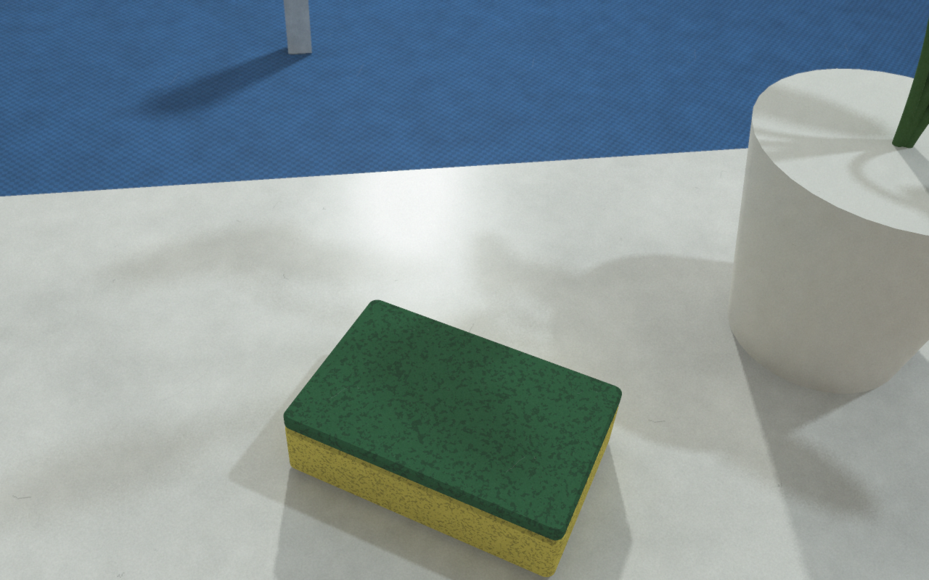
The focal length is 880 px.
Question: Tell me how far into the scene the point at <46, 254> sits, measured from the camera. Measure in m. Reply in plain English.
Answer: About 0.407 m from the camera.

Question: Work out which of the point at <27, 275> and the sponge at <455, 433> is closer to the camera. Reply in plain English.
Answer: The sponge at <455, 433> is the nearer one.

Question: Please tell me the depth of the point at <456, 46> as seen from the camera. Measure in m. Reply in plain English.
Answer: 1.902 m from the camera.

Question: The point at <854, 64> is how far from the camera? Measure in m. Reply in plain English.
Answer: I'd say 1.940 m.

